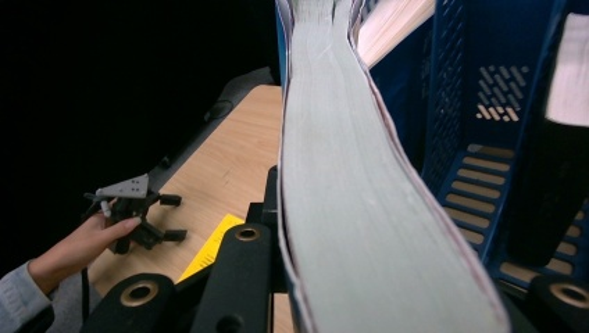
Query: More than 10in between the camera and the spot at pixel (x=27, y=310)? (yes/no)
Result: Yes.
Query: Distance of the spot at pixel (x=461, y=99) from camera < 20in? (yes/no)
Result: Yes.
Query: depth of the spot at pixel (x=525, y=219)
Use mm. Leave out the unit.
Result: 282
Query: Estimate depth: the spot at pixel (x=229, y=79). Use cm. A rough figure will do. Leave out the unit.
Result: 189
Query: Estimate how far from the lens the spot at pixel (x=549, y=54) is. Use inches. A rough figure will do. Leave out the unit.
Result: 9
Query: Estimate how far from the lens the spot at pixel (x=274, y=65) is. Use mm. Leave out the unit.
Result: 1833
